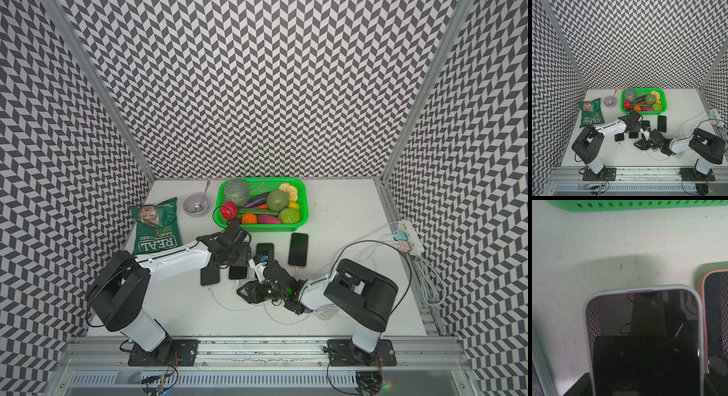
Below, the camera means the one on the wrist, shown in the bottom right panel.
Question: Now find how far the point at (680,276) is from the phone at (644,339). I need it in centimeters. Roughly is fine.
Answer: It's about 7 cm.

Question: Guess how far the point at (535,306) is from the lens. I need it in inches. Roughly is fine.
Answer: 5 in or so.

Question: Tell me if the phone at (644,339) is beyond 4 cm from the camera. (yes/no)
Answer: Yes

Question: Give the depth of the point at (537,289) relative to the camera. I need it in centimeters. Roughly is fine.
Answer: Close to 11 cm.

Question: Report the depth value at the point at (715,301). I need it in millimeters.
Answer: That's 124 mm.

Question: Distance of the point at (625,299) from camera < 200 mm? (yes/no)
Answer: Yes

